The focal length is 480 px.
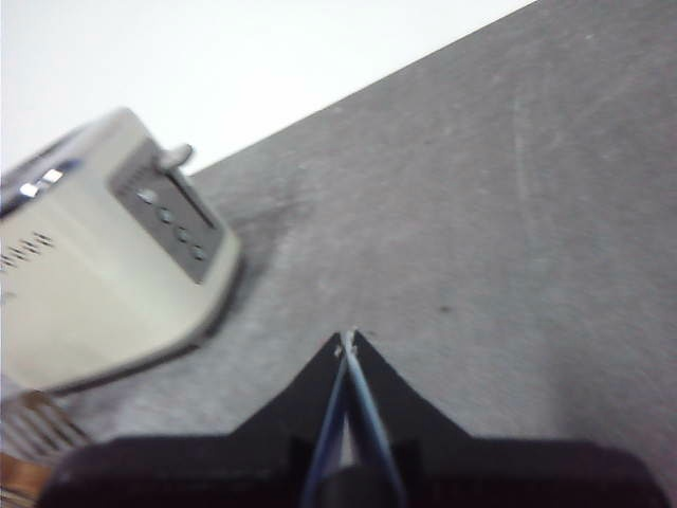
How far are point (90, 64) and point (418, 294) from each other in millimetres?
712

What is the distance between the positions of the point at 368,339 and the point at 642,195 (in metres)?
0.195

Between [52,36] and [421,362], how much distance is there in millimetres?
789

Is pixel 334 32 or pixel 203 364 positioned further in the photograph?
pixel 334 32

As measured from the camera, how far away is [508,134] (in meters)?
0.429

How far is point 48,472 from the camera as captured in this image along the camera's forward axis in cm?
34.8

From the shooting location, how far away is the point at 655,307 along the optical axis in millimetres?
239

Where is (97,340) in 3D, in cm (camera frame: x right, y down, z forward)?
(-20.8, 7.4, 40.1)

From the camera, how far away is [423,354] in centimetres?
29.1

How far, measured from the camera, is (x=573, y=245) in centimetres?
29.6

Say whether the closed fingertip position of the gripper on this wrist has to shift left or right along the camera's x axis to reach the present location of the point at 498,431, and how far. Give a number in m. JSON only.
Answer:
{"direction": "right", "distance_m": 0.073}

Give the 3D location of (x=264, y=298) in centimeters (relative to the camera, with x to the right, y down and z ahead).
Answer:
(-7.3, 4.2, 42.7)

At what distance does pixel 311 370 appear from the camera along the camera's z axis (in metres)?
0.103

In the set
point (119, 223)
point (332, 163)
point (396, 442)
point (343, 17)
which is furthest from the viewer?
point (343, 17)

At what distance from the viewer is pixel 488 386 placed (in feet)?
0.830

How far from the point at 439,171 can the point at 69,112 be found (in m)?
0.698

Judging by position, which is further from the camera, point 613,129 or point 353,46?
point 353,46

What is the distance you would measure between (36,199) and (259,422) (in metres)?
0.317

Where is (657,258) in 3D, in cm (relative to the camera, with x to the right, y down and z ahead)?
(16.8, 0.3, 25.9)

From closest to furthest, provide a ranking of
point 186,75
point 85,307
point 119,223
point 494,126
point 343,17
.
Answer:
point 119,223 < point 85,307 < point 494,126 < point 343,17 < point 186,75

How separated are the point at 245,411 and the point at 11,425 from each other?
0.977 feet

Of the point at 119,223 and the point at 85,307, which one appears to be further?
the point at 85,307

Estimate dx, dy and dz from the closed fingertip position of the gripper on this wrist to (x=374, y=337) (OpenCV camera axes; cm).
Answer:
(1.8, 2.8, 20.0)

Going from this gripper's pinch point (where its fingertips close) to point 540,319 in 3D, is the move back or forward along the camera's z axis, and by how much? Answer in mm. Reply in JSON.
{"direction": "forward", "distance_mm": 145}

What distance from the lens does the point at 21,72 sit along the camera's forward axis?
783 mm

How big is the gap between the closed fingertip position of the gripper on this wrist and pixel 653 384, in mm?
165

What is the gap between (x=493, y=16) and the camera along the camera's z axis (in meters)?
0.667
